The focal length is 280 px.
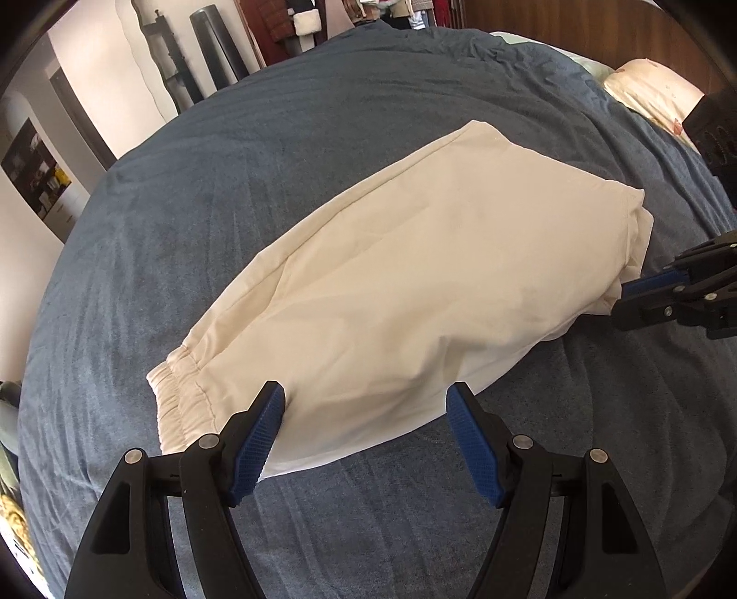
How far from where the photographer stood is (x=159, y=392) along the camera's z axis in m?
0.140

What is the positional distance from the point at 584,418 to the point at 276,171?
1.217ft

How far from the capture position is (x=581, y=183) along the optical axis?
16.6cm

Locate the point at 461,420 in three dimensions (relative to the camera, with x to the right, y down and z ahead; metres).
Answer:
(0.035, 0.038, 0.092)

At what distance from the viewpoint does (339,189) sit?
0.827 ft

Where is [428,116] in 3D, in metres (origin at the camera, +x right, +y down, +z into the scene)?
(0.087, -0.270, 0.313)

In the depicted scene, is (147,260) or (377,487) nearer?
(377,487)

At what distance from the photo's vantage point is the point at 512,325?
4.95 inches

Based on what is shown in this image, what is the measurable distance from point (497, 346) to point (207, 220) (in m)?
0.312

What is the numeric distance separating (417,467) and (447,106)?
1.482 ft

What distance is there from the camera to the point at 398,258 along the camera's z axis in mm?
189

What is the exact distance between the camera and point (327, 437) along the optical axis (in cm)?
11.8

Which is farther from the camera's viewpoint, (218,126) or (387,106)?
(218,126)

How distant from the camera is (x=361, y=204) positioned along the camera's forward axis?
223 millimetres

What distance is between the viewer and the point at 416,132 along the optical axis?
0.291 meters

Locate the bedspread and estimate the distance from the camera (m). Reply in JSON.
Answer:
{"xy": [230, 194], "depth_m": 0.293}

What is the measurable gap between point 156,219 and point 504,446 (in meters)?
0.471

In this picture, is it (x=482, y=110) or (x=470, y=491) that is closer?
(x=470, y=491)

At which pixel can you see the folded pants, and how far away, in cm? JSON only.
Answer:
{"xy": [406, 276], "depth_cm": 17.7}

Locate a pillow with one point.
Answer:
(653,92)
